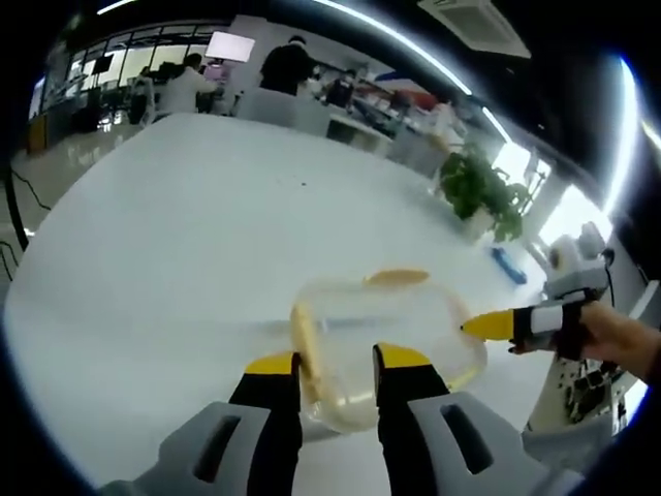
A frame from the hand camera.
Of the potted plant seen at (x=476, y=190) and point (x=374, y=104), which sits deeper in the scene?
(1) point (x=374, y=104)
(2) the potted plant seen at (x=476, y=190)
(1) point (x=374, y=104)

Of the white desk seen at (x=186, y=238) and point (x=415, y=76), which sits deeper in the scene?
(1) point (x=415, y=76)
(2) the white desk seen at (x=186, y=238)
(1) point (x=415, y=76)

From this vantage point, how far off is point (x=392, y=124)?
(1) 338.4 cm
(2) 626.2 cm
(1) 338.4 cm

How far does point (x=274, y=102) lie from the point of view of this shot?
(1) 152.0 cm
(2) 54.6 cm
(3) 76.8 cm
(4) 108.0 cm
(3) 76.8 cm

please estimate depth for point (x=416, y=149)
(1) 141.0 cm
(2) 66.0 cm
(1) 141.0 cm

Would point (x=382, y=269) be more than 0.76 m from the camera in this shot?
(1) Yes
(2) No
(2) No

